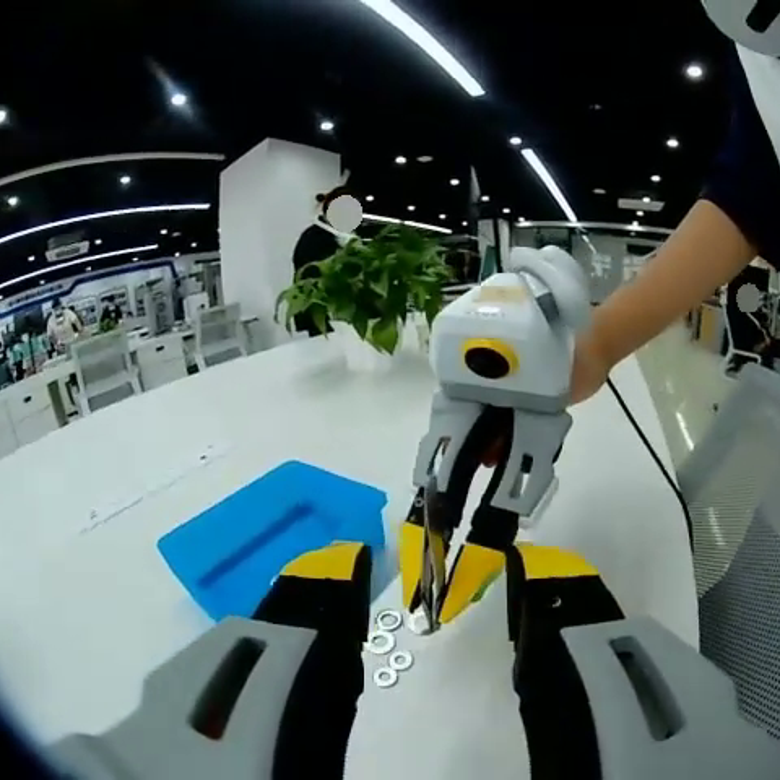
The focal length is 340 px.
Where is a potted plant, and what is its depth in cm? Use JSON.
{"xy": [384, 277], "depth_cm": 62.0}
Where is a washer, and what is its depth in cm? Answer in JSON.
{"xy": [381, 642], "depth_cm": 17.9}
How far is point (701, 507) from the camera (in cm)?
27.9
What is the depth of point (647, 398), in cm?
55.9
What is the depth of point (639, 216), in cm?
443.9
